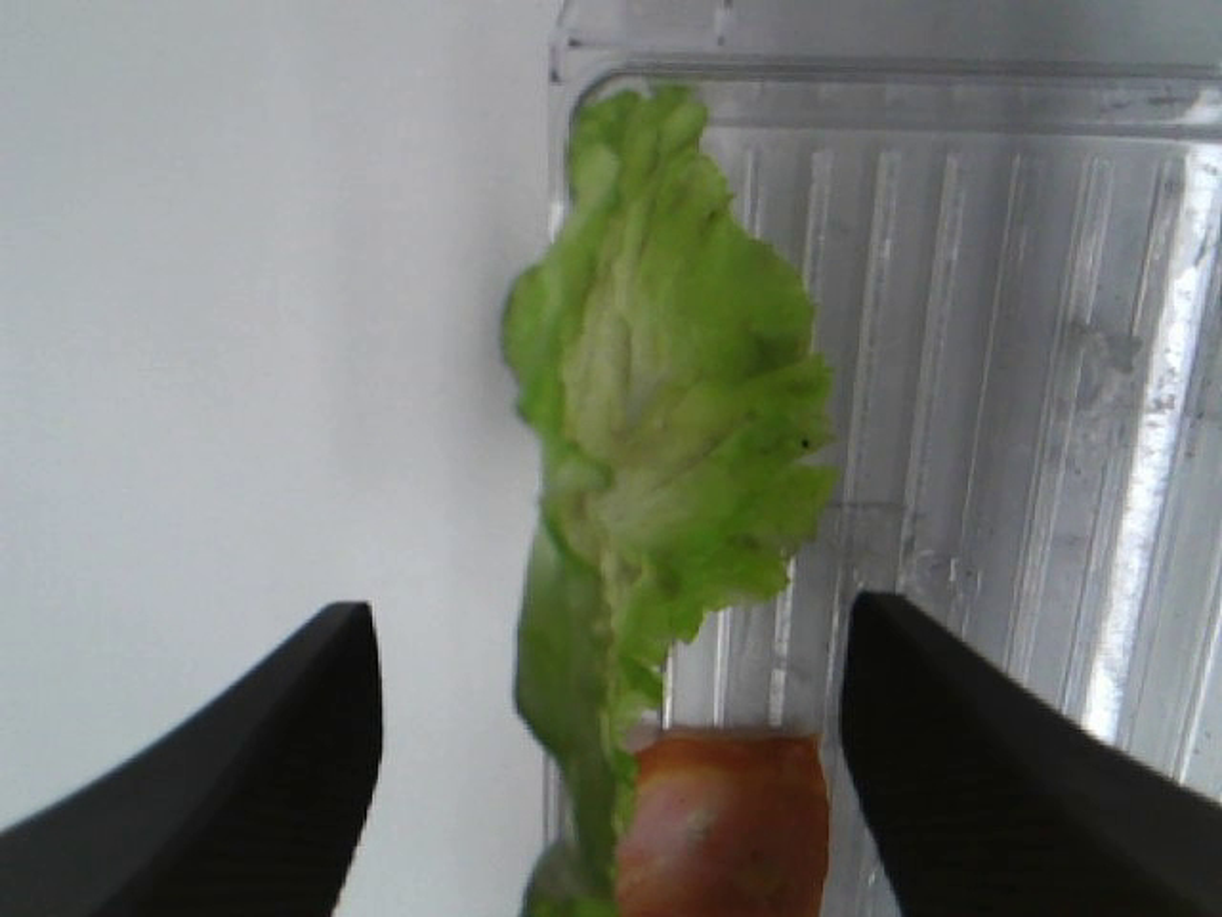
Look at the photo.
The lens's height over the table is 17.0 centimeters.
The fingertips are 6.2 centimeters off the table.
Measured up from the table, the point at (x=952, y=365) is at 0.0 centimeters.
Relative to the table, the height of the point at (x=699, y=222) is 1.7 centimeters.
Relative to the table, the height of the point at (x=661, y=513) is 1.9 centimeters.
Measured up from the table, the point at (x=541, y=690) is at 9.0 centimeters.
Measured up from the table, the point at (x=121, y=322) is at 0.0 centimeters.
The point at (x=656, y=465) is 2.4 centimeters above the table.
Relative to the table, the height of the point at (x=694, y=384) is 1.7 centimeters.
